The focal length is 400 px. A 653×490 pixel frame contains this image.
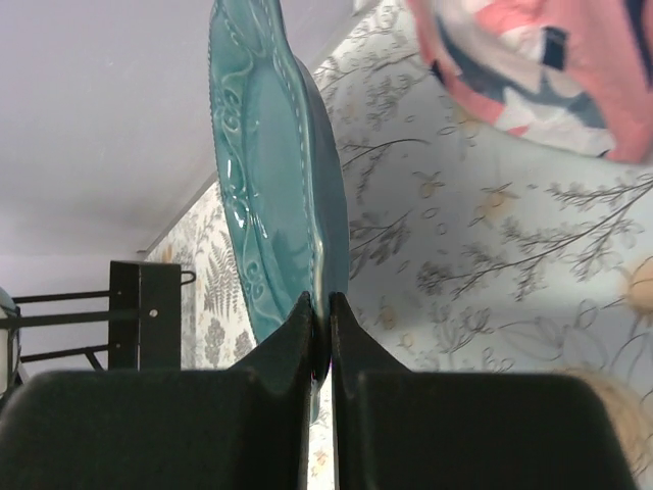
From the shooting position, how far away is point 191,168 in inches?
19.65

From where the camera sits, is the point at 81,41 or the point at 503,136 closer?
the point at 503,136

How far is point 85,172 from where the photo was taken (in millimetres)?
480

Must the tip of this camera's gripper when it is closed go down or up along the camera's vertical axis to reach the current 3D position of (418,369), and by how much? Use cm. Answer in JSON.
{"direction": "down", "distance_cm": 4.4}

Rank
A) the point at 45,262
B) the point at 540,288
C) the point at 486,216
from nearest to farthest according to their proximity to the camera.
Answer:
the point at 540,288, the point at 486,216, the point at 45,262

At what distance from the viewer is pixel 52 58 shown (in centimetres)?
29.9

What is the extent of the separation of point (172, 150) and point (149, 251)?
1.366 feet

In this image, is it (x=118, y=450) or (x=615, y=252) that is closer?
(x=118, y=450)

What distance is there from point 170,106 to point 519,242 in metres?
0.332

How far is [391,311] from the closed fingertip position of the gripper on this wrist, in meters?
0.088

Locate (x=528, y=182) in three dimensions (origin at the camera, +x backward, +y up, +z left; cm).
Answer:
(-16.2, 2.7, -8.2)

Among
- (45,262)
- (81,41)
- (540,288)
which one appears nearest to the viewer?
(540,288)

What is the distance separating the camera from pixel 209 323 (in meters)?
0.481

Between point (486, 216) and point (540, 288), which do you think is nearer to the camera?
point (540, 288)

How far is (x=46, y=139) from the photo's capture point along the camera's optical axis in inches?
15.84

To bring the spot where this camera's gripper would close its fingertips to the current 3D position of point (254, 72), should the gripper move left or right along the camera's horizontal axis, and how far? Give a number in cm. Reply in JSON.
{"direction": "left", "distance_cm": 3.5}

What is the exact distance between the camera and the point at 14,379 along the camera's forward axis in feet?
1.585

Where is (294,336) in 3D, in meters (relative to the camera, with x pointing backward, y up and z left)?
(-0.099, -0.021, 0.008)

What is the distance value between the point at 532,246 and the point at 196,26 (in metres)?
0.265

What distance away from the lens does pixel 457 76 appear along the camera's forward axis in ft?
0.565

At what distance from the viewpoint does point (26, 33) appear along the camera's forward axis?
0.897 feet

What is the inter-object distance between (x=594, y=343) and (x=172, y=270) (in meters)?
0.468

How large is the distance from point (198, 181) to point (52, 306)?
387mm

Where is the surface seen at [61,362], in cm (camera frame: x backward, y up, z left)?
(-71.3, -20.4, 47.7)

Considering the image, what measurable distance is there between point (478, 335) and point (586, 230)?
0.064 metres

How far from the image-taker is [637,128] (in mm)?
118

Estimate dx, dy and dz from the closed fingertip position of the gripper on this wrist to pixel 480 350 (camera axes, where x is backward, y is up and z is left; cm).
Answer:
(-3.1, -2.7, -7.1)
